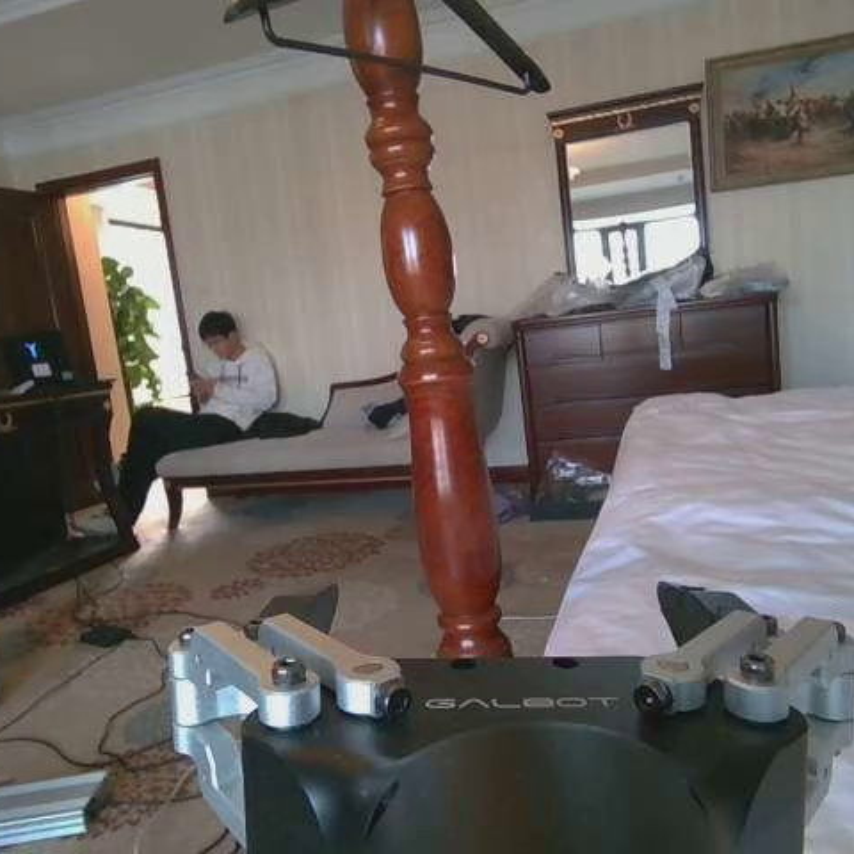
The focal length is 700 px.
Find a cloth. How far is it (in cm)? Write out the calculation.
Location: (242, 395)
Endpoints: (209, 371), (277, 399)
Span in the image = √((277 − 209)² + (399 − 371)²) = 74 px
Physical span ≈ 44.0 cm
Depth = focal length × physical span / span in the image = 700 × 44.0 / 74 = 416.2 cm
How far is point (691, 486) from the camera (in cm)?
92.5
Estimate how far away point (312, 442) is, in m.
3.663
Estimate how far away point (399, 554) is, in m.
2.868
